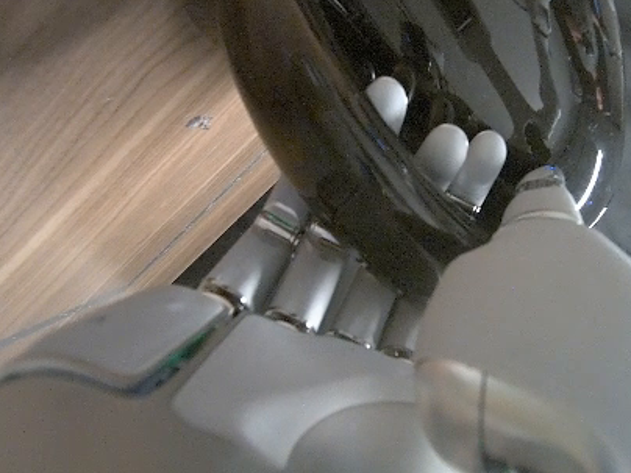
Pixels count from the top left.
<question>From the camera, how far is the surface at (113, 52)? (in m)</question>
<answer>It's about 0.184 m away.</answer>
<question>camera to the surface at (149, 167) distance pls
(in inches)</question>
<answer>Maybe 11.9 in.</answer>
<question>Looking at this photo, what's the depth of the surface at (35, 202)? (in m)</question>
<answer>It's 0.236 m away.</answer>
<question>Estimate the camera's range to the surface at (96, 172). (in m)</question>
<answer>Looks like 0.255 m.</answer>
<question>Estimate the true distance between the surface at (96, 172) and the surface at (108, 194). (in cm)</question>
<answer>Approximately 4.0 cm.</answer>
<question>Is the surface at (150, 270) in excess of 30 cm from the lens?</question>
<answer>Yes</answer>
